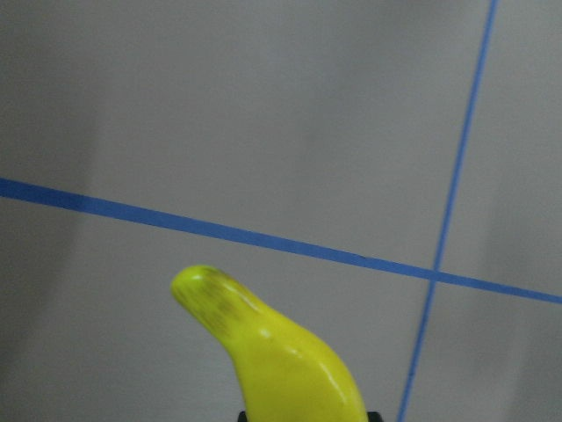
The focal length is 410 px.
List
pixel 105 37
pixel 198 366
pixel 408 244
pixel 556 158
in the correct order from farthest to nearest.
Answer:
1. pixel 556 158
2. pixel 408 244
3. pixel 198 366
4. pixel 105 37

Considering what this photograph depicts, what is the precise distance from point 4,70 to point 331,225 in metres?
0.259

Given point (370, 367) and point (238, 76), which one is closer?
point (238, 76)

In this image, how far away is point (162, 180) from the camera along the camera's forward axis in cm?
28.0

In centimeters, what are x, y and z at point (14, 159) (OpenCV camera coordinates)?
(-15.3, -3.1, 23.4)

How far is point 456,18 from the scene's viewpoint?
39.7 centimetres

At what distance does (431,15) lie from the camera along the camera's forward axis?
38.0cm

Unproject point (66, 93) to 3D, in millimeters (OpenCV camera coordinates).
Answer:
(-127, -71, 241)

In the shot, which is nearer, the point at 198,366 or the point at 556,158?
the point at 198,366

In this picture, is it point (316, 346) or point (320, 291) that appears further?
point (320, 291)

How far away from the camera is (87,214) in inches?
10.21

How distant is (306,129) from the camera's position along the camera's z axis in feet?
1.091

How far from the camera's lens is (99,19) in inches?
9.54

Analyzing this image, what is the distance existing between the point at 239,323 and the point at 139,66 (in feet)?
0.653

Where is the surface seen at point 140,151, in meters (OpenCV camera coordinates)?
(-0.092, -0.040, 0.269)

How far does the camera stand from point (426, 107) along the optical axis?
1.312 feet

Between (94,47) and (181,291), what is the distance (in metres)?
0.186

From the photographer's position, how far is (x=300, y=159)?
335mm

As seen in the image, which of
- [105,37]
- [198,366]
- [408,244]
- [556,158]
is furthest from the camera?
[556,158]

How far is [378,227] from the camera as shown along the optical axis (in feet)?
1.304

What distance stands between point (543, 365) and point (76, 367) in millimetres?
679

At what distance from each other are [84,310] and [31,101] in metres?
0.134

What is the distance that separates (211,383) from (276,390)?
23.2cm
